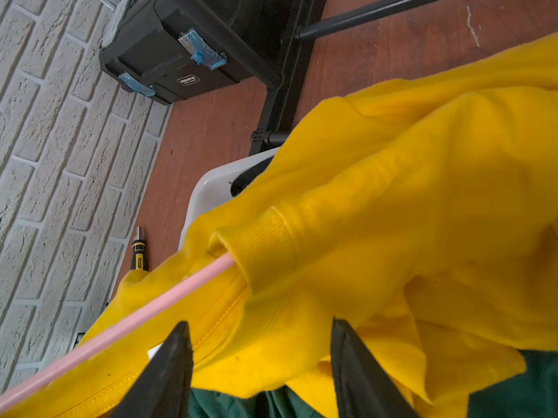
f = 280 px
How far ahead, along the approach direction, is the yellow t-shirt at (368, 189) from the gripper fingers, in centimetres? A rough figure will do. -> 4 cm
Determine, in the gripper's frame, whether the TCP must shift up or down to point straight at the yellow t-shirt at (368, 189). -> Up
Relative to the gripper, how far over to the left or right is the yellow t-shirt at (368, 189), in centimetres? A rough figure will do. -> Right by 4 cm
